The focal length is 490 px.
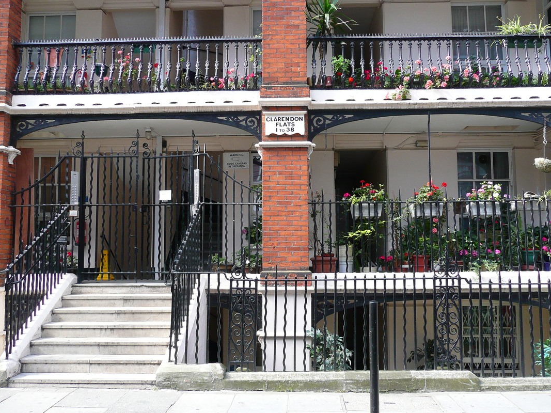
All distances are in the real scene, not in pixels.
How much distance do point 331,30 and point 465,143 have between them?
425 centimetres

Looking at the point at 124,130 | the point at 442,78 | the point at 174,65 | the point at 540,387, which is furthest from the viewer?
the point at 174,65

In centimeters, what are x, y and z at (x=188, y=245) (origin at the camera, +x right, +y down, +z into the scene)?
(-122, 55, 690)

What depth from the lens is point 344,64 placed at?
831 cm

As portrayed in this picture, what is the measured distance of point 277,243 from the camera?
7677 mm

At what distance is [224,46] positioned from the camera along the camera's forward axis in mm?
9477

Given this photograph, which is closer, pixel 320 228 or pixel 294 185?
pixel 294 185

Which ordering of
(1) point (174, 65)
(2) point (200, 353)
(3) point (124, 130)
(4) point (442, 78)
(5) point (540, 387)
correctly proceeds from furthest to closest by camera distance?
(1) point (174, 65) → (3) point (124, 130) → (4) point (442, 78) → (2) point (200, 353) → (5) point (540, 387)

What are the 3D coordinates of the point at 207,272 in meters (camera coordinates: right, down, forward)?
(-0.87, 0.85, 6.33)

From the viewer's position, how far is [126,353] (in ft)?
21.2

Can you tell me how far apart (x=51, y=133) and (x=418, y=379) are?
8.97m

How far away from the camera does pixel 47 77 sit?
9.04m

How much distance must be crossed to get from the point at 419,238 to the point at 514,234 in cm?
166

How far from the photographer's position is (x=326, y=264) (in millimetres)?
8467

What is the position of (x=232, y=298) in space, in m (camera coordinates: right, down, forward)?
(-0.66, 1.42, 7.61)

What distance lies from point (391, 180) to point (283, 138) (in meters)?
3.88

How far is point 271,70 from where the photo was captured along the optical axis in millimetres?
7964

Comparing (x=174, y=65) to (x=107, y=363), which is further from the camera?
(x=174, y=65)

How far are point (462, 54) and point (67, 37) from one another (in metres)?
8.69

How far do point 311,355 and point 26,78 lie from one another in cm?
662

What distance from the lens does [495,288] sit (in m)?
7.80

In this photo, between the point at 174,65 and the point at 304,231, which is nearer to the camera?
the point at 304,231

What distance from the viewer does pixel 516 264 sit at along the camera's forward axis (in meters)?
8.43
